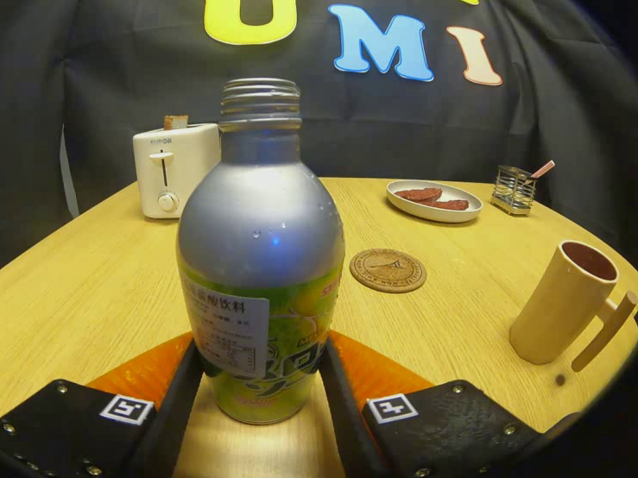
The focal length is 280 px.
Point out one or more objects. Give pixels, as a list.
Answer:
- cup (561, 304)

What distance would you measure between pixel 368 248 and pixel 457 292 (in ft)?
0.450

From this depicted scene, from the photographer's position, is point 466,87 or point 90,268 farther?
point 466,87

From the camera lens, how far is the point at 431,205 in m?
0.495

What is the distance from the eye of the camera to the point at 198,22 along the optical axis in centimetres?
49.1

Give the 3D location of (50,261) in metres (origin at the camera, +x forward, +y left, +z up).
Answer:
(0.260, 0.366, -0.045)

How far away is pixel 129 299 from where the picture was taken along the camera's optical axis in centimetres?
23.3

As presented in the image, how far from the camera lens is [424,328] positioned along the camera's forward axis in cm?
24.1

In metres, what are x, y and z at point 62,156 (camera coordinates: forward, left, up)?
(0.557, 0.761, 0.284)

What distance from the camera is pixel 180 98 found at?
59.3 centimetres

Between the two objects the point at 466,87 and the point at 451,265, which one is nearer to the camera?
the point at 451,265

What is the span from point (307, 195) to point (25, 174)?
859mm

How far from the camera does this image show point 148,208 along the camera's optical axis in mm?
375

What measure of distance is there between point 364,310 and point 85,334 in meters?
0.267

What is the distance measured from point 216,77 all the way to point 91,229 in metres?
0.542

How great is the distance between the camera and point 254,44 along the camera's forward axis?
56.4cm

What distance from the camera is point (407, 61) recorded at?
2.177ft

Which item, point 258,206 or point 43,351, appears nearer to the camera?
point 258,206
